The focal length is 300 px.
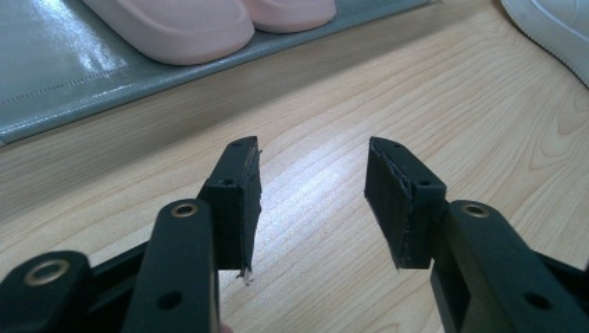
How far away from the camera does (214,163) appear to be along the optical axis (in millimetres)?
181

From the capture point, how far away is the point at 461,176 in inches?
8.59

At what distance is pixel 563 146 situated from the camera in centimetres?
26.4

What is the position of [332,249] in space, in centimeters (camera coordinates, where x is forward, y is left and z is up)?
(16.7, -2.1, -4.6)

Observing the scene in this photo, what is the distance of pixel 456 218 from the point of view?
7.0 centimetres

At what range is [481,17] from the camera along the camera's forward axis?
37.6cm

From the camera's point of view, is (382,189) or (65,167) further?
(65,167)

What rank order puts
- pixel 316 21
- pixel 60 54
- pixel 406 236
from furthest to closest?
pixel 316 21
pixel 60 54
pixel 406 236

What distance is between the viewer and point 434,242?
8.1 cm

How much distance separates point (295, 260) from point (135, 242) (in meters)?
0.080

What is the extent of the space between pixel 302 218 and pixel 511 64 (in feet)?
1.024

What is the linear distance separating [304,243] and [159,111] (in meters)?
0.124

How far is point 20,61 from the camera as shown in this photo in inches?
7.43

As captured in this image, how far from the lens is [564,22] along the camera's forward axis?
0.335 meters

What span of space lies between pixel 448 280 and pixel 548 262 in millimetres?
21

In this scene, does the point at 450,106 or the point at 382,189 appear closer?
the point at 382,189

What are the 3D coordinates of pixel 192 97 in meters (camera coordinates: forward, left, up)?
(0.205, 0.070, 0.047)

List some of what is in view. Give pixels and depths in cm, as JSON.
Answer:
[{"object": "white sneaker", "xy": [554, 35], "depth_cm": 34.3}, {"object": "pink slippers", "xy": [202, 21], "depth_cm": 19.8}]
